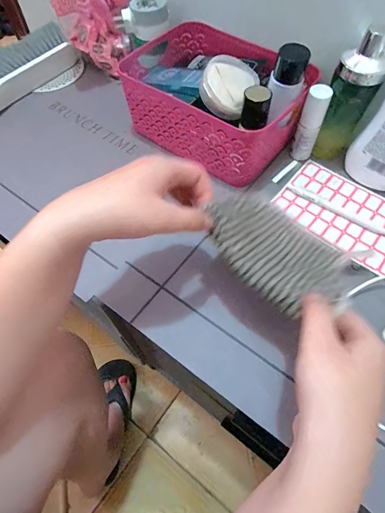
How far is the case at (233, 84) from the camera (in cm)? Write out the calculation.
Edge pixels: (241, 60), (211, 112)
Actual size ≈ 7.7 cm
Apparent size = sqrt((241 - 211)^2 + (112 - 60)^2) = 60 px
Focal length ≈ 310 px
Distance = focal length * actual size / apparent size = 310 * 7.7 / 60 = 39.8 cm
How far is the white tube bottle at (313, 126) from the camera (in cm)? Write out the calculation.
Edge pixels: (323, 84), (296, 160)
Actual size ≈ 11.2 cm
Apparent size = sqrt((323 - 296)^2 + (160 - 84)^2) = 81 px
Distance = focal length * actual size / apparent size = 310 * 11.2 / 81 = 42.9 cm
